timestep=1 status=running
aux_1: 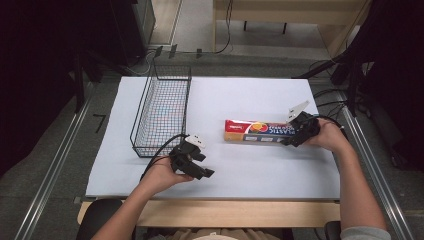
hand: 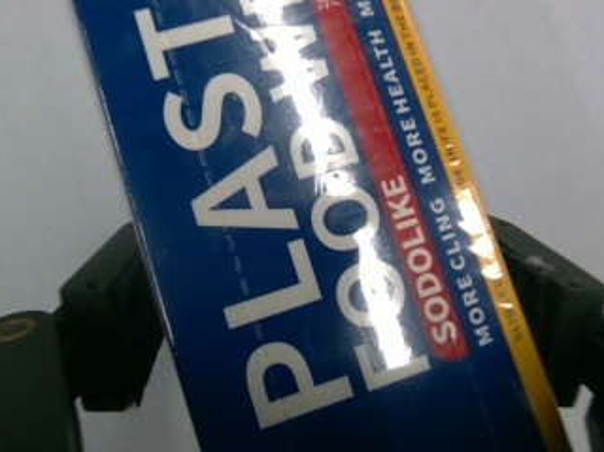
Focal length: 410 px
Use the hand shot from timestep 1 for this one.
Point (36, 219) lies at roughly 106 mm from the camera.
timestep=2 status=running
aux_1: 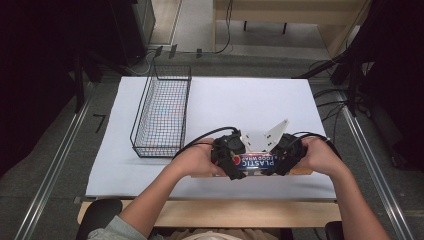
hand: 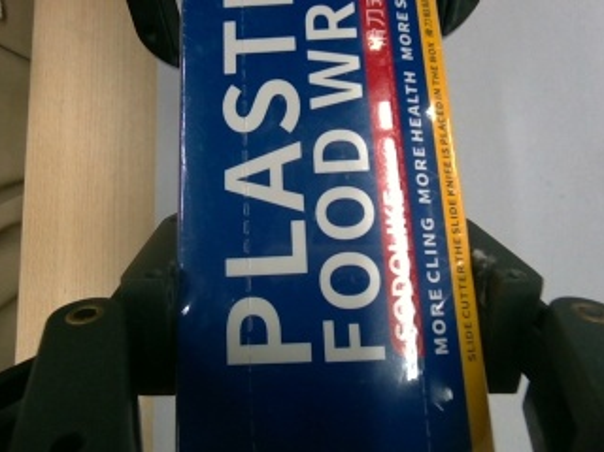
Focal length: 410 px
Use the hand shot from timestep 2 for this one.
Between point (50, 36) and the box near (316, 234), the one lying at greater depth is point (50, 36).
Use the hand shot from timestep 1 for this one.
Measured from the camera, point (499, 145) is 125 mm away.
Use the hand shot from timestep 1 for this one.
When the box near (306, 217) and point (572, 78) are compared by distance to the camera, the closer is the box near (306, 217).
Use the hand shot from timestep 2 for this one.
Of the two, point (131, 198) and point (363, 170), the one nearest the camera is point (363, 170).
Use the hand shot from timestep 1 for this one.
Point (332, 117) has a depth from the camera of 58 mm.
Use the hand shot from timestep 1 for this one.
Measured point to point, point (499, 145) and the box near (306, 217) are 94 mm apart.
